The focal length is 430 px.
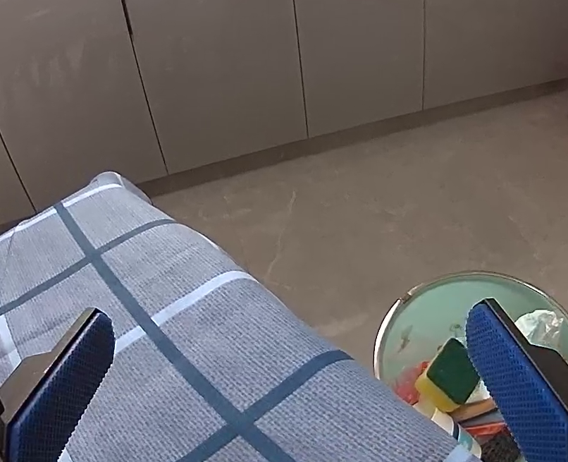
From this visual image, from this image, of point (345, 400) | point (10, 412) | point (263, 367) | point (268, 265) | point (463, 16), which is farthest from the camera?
point (463, 16)

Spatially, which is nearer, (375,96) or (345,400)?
(345,400)

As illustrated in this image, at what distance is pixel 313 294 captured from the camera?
3.134 ft

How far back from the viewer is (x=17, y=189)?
3.545 ft

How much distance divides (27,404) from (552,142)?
61.83 inches

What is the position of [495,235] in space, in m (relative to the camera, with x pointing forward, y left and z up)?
(1.008, -0.530, -0.020)

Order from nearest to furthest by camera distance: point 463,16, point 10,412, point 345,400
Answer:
point 10,412 < point 345,400 < point 463,16

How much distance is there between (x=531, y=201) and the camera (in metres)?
1.078

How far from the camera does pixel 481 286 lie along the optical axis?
0.429m

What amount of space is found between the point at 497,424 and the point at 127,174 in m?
1.091

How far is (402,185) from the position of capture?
119.7cm

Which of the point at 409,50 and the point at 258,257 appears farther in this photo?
the point at 409,50

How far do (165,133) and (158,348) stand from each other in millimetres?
942

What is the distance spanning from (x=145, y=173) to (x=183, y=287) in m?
0.941

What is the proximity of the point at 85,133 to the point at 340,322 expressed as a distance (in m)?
0.798

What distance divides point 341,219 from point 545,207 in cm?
58.0

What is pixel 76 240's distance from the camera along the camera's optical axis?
1.250ft

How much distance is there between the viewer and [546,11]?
4.033 feet

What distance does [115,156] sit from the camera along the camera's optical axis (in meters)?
1.124

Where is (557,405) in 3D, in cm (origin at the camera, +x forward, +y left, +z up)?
(6.7, -5.2, -3.5)

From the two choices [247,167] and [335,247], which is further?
[247,167]

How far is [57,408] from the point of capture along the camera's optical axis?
0.256 feet

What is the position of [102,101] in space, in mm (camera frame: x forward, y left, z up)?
(1016, 469, 322)
